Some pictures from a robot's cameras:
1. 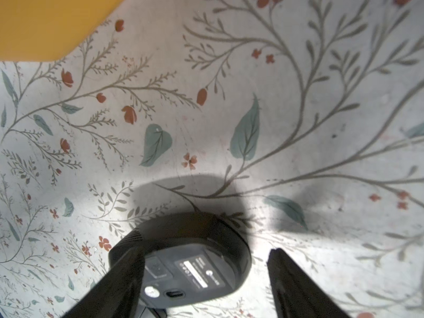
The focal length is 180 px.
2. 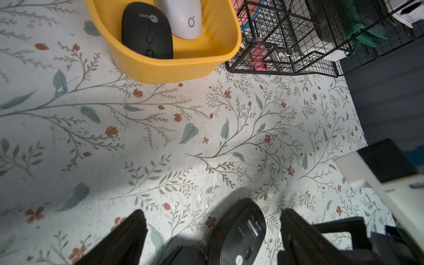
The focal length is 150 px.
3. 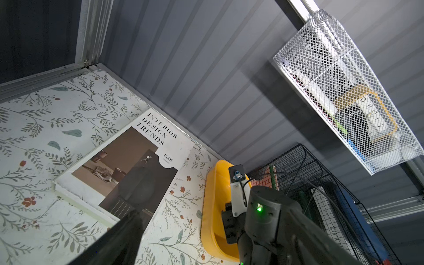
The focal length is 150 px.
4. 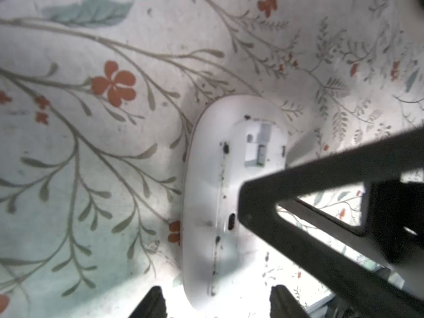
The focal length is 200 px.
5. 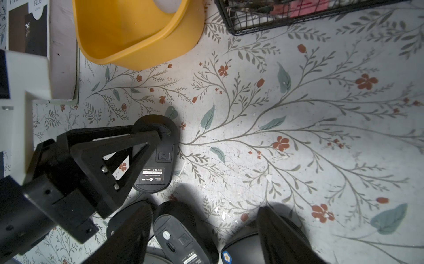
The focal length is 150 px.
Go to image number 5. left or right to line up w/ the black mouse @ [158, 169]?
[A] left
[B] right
A
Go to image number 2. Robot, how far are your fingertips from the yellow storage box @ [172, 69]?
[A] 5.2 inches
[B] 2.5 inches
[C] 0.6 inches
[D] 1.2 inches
A
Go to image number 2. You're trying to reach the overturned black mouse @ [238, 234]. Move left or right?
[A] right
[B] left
A
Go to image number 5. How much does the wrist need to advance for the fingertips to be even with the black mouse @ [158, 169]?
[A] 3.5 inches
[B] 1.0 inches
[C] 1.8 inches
A
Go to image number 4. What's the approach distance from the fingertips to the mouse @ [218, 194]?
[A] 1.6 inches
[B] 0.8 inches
B
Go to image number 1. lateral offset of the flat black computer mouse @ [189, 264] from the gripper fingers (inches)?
0.4 inches to the left
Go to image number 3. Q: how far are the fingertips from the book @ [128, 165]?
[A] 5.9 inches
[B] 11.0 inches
B
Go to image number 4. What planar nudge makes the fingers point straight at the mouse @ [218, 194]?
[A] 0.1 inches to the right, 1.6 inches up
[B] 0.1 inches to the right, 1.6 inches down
A
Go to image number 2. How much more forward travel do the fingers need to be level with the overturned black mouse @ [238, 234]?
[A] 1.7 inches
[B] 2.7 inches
A
